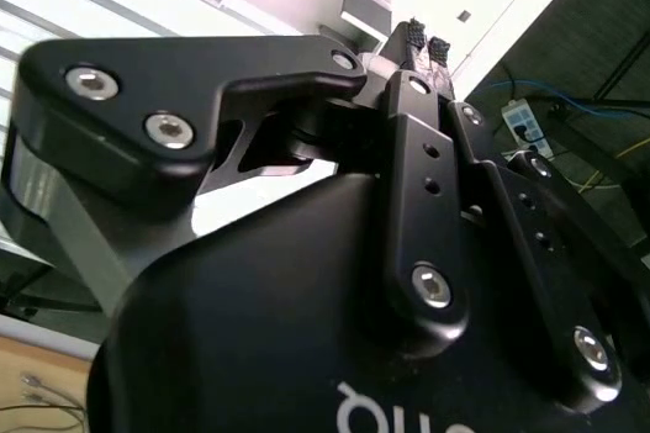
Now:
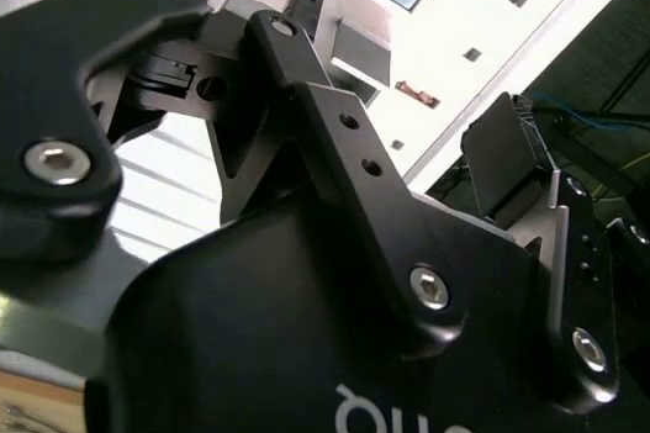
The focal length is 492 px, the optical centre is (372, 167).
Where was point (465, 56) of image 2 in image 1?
[458, 17]
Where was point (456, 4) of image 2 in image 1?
out of view
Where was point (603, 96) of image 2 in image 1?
[598, 84]
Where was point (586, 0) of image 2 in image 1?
out of view
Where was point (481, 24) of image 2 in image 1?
out of view
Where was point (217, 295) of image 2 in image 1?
on the gripper
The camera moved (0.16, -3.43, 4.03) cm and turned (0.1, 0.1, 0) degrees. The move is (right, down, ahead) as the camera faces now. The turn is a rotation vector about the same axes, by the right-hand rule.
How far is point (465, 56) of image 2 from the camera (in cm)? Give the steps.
Same point in image 1: (458, 17)
Lens distortion: small
With the camera's turn undone = (458, 17) rotated by (-0.1, -0.1, 0) degrees = (457, 18)
Parallax in y = 18 - 56 = -38 px
Pixels from centre = 18 - 167 = -149 px
Depth = (focal length * move down - pixels from centre * move ahead) / parallax = (492 * (-3.43) - (-149) * 4.03) / (-38) = (-1687.56 - (-600.47)) / (-38) = -1087.09 / (-38) = 28.6 cm
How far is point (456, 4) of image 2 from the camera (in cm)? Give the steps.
Same point in image 1: out of view, so can't triangulate
Estimated depth: about 26.4 cm
